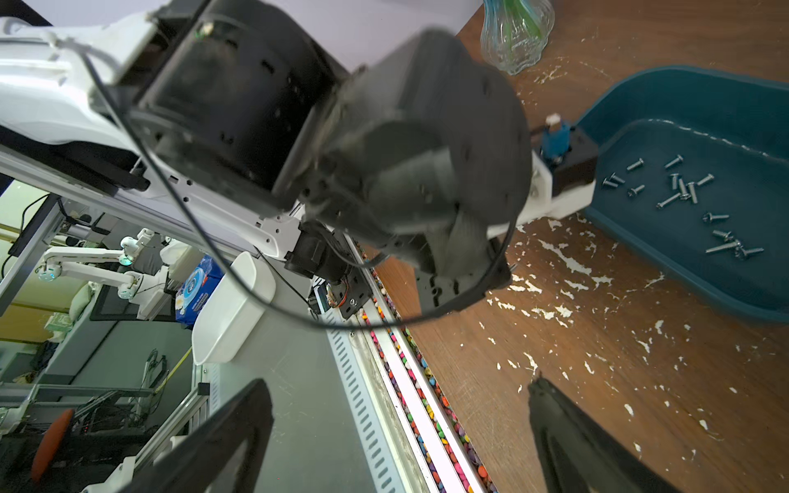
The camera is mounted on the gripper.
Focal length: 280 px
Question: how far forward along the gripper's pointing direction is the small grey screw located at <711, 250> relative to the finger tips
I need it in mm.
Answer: about 168 mm

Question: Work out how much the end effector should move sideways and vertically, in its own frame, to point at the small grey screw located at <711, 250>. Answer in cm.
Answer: 29 cm right and 4 cm down

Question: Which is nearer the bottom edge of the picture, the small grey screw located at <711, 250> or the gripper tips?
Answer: the gripper tips

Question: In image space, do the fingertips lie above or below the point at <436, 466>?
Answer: above

